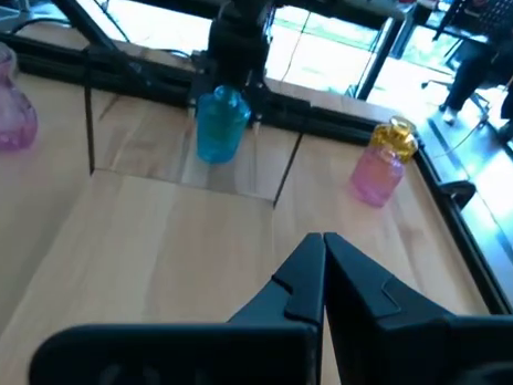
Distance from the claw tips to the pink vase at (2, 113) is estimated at 43cm.
